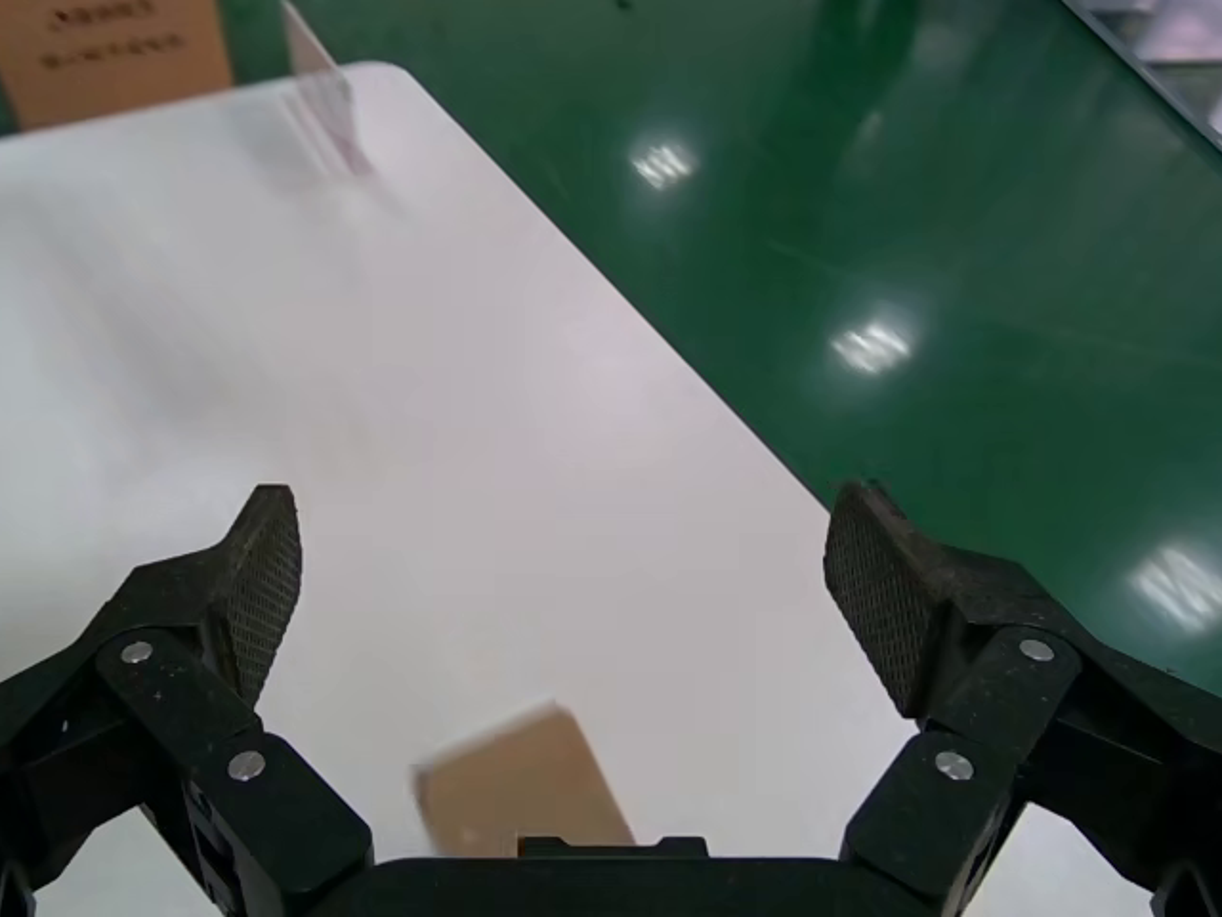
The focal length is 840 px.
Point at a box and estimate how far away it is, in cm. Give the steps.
Pixel: (514, 803)
Edges: (432, 847), (598, 769)
Apparent size = √((598 − 432)² + (847 − 769)²) = 183 px
Real size ≈ 5.0 cm
Depth = focal length × real size ÷ apparent size = 840 × 5.0 ÷ 183 = 23.0 cm
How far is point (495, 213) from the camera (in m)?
0.717
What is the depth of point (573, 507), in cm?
54.2
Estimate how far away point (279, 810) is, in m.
0.076
